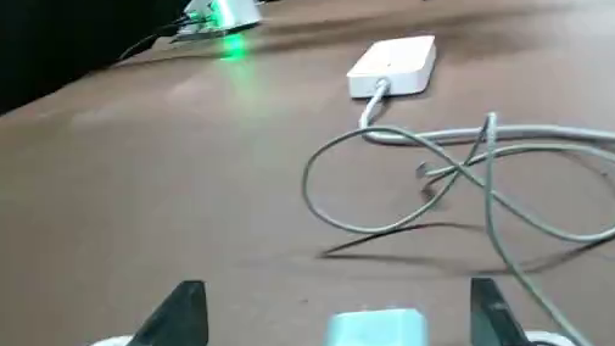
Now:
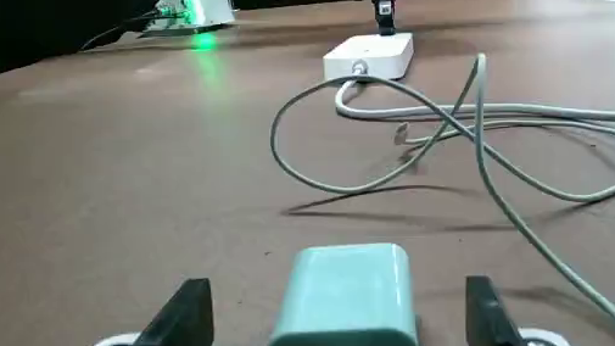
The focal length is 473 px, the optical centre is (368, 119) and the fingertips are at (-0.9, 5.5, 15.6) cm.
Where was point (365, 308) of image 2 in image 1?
out of view
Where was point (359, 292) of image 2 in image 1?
out of view
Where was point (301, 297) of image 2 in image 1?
out of view
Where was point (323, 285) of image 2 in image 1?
out of view
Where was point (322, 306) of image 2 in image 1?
out of view
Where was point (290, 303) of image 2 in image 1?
out of view
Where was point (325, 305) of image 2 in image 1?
out of view
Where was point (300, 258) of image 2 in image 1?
[332, 325]
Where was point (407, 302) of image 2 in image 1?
out of view
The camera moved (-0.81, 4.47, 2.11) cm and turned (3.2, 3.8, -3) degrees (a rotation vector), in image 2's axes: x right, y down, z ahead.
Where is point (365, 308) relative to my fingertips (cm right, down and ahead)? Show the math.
Match in image 1: out of view, so can't triangulate
Depth: about 13.6 cm
Right of the camera = (x - centre x) * depth / focal length = (365 - 368) * 13.6 / 473 = -0.1 cm
Down from the camera = (y - centre y) * depth / focal length = (308 - 119) * 13.6 / 473 = 5.4 cm
Offset = (right, down, depth) - fingertips = (-0.1, 5.4, 13.6) - (-0.9, 5.5, 15.6) = (0.8, -0.1, -2.0) cm
Between the fingers? yes
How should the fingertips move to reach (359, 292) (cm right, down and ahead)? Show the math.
Match in image 1: out of view, so can't triangulate
Depth: about 14.3 cm
Right of the camera = (x - centre x) * depth / focal length = (359 - 368) * 14.3 / 473 = -0.3 cm
Down from the camera = (y - centre y) * depth / focal length = (292 - 119) * 14.3 / 473 = 5.2 cm
Offset = (right, down, depth) - fingertips = (-0.3, 5.2, 14.3) - (-0.9, 5.5, 15.6) = (0.6, -0.3, -1.3) cm
Between the fingers? yes
